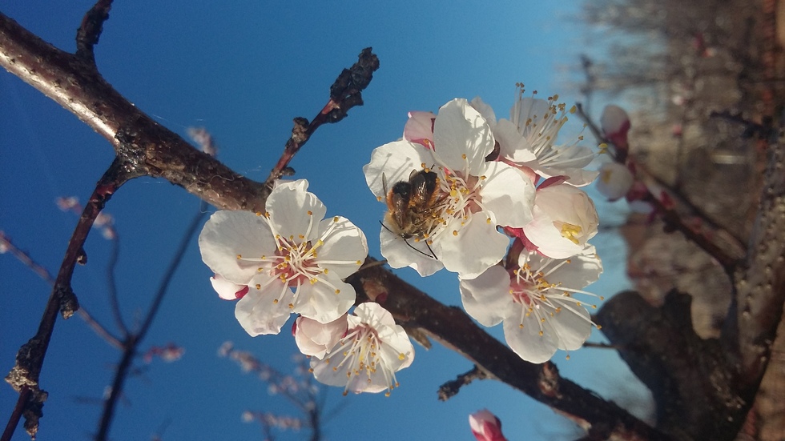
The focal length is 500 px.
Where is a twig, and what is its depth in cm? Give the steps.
Position in the image: (330, 111)
Edge pixels: (266, 185), (375, 55)
Apparent size = sqrt((375 - 266)^2 + (185 - 55)^2) = 170 px
Physical size ≈ 2.6 cm
Distance = focal length * physical size / apparent size = 500 * 2.6 / 170 = 7.6 cm
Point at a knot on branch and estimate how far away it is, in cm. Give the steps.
Position in the image: (352, 85)
Edge pixels: (329, 121), (371, 48)
Apparent size = sqrt((371 - 329)^2 + (121 - 48)^2) = 84 px
Physical size ≈ 1.3 cm
Distance = focal length * physical size / apparent size = 500 * 1.3 / 84 = 7.7 cm
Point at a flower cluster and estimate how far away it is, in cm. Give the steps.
Position in the image: (493, 210)
Edge pixels: (425, 114), (581, 344)
Apparent size = sqrt((581 - 425)^2 + (344 - 114)^2) = 278 px
Physical size ≈ 4.4 cm
Distance = focal length * physical size / apparent size = 500 * 4.4 / 278 = 7.9 cm
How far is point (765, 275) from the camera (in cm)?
11.6
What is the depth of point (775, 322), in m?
0.12
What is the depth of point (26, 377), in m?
0.06
